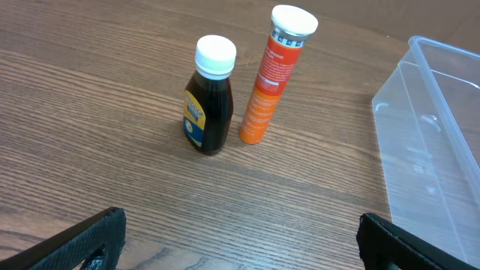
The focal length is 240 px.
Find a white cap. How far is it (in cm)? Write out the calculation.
Pixel: (292, 19)
Edges: (271, 13), (316, 28)
Size in the image = √((316 − 271)² + (28 − 13)²) = 47 px
Physical size ≈ 3.3 cm
Depth = focal length × physical size / size in the image = 240 × 3.3 / 47 = 16.9 cm
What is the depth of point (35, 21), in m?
0.327
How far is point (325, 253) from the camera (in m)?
0.213
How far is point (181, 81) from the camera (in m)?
0.313
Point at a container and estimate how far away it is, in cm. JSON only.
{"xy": [427, 97], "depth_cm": 23.8}
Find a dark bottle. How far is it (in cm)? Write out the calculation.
Pixel: (208, 100)
Edges: (185, 93), (231, 96)
Size in the image = √((231 − 185)² + (96 − 93)²) = 46 px
Physical size ≈ 4.0 cm
Depth = focal length × physical size / size in the image = 240 × 4.0 / 46 = 20.9 cm
